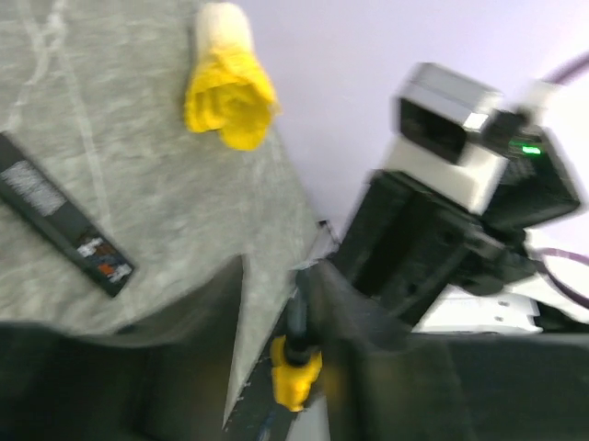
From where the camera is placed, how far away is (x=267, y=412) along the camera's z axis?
46.5cm

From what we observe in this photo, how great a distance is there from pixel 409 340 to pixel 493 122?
135mm

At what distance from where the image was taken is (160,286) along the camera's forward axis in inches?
14.45

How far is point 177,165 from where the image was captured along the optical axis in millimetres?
431

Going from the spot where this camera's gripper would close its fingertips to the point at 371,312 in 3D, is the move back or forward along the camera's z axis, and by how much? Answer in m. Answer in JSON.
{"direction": "back", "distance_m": 0.060}

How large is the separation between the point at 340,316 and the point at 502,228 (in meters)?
0.215

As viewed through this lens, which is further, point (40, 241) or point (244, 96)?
point (244, 96)

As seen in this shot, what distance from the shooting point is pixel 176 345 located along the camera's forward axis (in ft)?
0.219

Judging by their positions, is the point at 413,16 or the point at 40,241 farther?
the point at 413,16

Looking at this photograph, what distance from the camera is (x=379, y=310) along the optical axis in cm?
9.2

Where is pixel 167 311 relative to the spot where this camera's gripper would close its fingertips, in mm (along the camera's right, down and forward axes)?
(-25, 4, -61)

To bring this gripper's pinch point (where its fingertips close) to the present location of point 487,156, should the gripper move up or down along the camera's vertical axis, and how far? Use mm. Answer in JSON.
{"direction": "up", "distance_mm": 51}

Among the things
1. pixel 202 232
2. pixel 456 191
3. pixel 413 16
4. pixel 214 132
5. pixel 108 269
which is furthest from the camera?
pixel 413 16

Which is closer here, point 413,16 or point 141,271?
point 141,271

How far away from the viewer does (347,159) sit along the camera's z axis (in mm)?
734

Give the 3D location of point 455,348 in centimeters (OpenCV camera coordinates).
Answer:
(1.5, 1.2, 3.3)

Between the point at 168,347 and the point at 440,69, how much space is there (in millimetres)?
167

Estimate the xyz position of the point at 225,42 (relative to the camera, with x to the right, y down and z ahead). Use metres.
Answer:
(-0.090, -0.238, 0.472)

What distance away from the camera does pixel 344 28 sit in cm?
62.3

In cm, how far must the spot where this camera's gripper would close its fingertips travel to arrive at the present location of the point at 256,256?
39.1

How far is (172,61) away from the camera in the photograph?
1.541 feet

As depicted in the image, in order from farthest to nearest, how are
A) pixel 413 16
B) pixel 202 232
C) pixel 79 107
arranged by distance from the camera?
pixel 413 16
pixel 202 232
pixel 79 107

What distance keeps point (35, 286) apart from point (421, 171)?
11.09 inches

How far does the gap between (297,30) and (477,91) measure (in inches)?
22.40

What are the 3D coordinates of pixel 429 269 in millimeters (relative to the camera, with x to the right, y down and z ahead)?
(71, 24, 187)

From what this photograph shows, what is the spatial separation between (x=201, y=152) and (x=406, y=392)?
1.541 ft

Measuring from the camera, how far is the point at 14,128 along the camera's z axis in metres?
0.277
